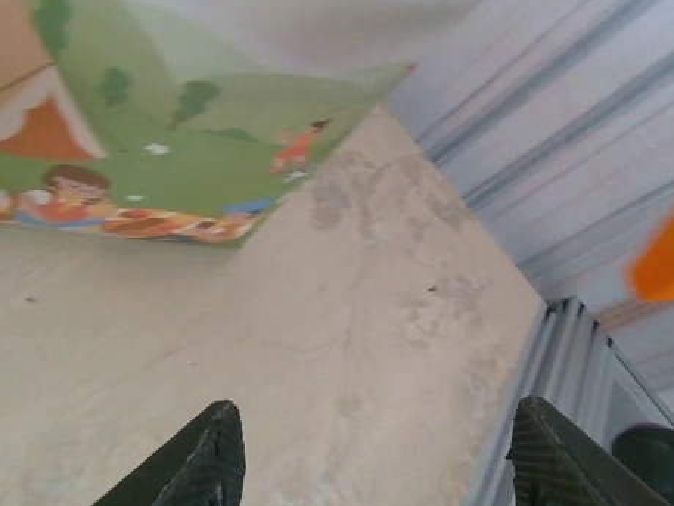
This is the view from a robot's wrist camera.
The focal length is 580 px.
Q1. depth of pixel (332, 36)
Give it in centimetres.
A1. 22.7 centimetres

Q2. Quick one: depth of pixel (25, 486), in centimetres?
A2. 28.9 centimetres

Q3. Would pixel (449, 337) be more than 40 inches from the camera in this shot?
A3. no

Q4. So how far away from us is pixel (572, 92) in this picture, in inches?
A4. 23.9 inches

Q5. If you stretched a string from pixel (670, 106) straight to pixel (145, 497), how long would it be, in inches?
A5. 25.5 inches

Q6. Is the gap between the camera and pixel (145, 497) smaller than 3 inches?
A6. yes

